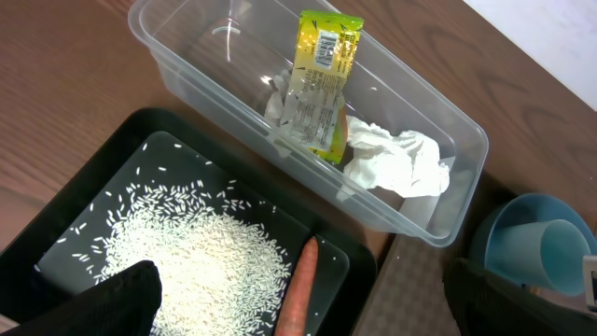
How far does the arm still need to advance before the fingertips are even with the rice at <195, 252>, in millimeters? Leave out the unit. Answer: 149
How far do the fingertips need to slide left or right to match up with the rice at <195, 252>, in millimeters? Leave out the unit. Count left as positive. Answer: 98
